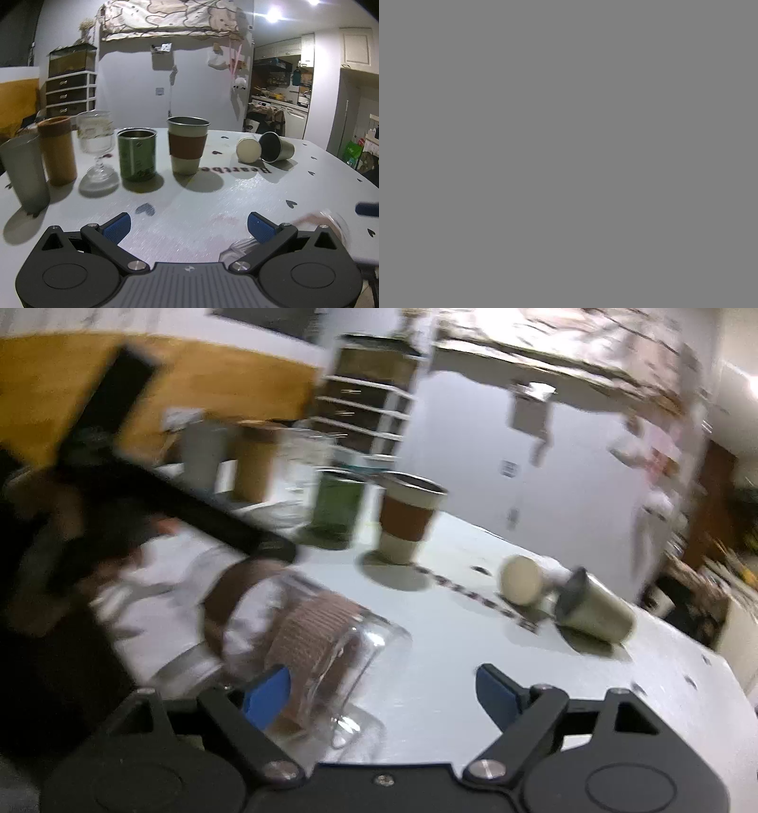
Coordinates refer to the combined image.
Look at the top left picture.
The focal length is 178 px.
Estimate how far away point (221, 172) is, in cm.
37.7
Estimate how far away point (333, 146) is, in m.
1.471
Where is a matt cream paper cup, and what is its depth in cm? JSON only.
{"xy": [249, 147], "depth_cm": 41.6}
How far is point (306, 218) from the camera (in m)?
0.248
